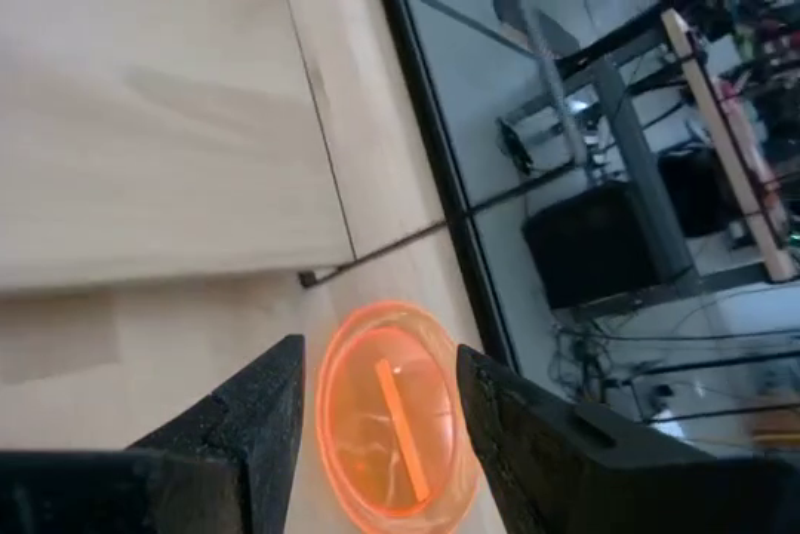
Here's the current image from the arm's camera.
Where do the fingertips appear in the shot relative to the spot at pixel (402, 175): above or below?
Below.
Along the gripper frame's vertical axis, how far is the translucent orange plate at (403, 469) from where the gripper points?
174 millimeters down.
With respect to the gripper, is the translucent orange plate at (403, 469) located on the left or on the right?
Right.
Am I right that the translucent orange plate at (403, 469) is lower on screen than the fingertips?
Yes.
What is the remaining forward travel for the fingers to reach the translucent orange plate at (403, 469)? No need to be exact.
Approx. 148 millimeters.
